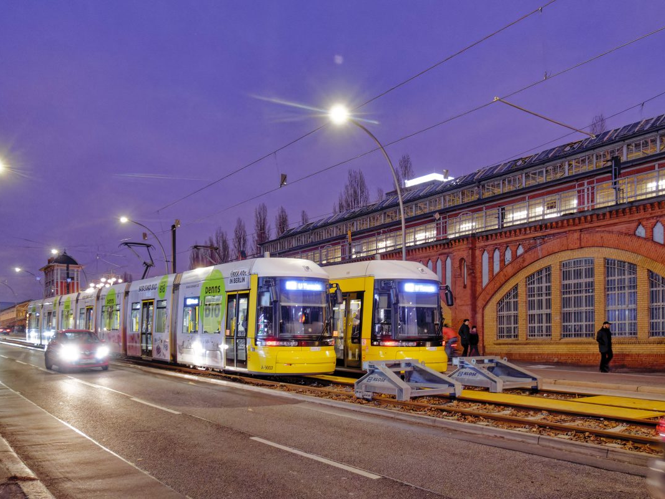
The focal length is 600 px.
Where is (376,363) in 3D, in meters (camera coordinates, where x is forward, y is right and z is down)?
(13.49, 0.99, 2.56)

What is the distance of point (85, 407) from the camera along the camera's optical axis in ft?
41.8

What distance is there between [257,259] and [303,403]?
16.3 ft

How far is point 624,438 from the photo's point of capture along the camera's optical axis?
28.2 feet

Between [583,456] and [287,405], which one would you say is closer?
[583,456]

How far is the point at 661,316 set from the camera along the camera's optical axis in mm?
20168

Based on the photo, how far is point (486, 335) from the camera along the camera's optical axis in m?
27.2

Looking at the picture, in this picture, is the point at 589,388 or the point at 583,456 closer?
the point at 583,456

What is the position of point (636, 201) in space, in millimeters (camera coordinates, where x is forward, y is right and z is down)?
(20755, 10535, -1650)

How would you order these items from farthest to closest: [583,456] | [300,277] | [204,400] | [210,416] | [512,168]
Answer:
[512,168] > [300,277] > [204,400] > [210,416] > [583,456]

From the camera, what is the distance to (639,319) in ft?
68.0

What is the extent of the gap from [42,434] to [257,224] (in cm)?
5838

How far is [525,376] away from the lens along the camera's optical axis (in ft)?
49.3

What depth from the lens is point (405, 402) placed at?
12438 mm

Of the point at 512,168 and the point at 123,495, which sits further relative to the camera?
the point at 512,168

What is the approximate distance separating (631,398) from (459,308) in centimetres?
1493

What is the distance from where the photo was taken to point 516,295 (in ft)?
84.5

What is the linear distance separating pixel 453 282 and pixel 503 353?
13.4 feet

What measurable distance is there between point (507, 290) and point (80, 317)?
23414mm

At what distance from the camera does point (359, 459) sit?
7.86 m

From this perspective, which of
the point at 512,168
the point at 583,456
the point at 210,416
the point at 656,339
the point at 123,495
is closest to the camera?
the point at 123,495

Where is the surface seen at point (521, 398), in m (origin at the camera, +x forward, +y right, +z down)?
(13.50, 4.26, 3.35)

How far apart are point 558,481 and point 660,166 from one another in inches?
1023
